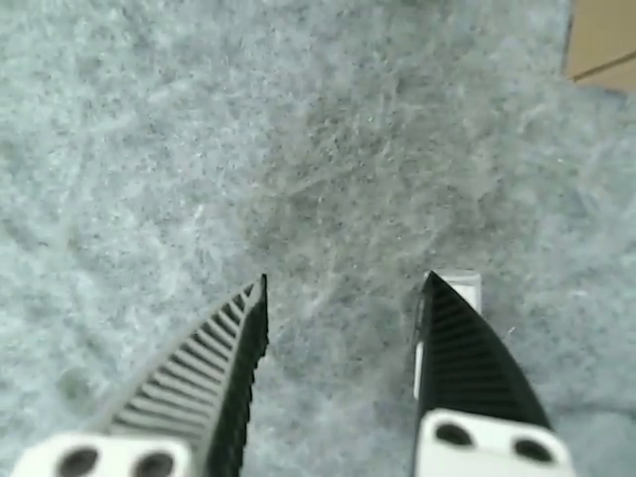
I want to know how far the spot at <525, 461> is from the spot at <589, 373>.
Options: 46 millimeters | 92 millimeters | 23 millimeters | 11 millimeters

92 millimeters

How far do you reckon the spot at <379, 277> is from the spot at <338, 387>?
Options: 22 millimeters | 13 millimeters | 65 millimeters | 38 millimeters

38 millimeters

I'd like to know the distance between the spot at <155, 446> and the spot at <210, 402>.
Options: 65 millimeters | 31 millimeters | 14 millimeters

14 millimeters

How far into the scene is the spot at <525, 461>, counting from the camera?
Options: 130 millimeters | 71 millimeters | 237 millimeters

71 millimeters

what is distance of the spot at <589, 373> to the camera
Options: 208 millimeters | 297 millimeters | 101 millimeters | 145 millimeters

145 millimeters

Work out how far the spot at <210, 402> is from the camera's viewpoint.
Options: 84 millimeters | 140 millimeters

84 millimeters

What distance separates the spot at <338, 387> from the camera?
Options: 144 millimeters | 220 millimeters | 337 millimeters

144 millimeters

Depth to the spot at <379, 277>, please.
Options: 140 millimeters | 84 millimeters

140 millimeters

